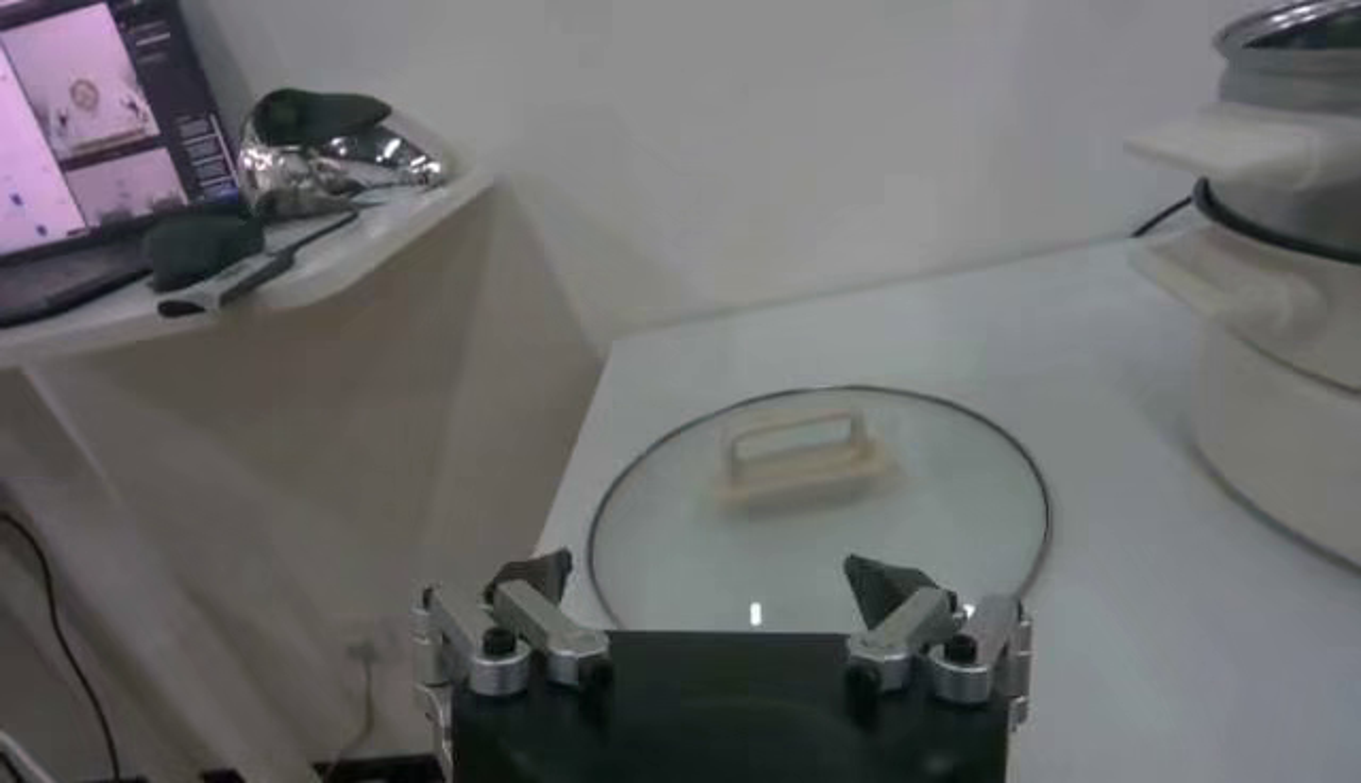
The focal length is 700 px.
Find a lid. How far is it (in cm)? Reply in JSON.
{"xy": [800, 479], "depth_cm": 41.7}
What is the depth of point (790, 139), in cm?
67.1
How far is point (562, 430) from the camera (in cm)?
84.9
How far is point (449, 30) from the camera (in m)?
0.645
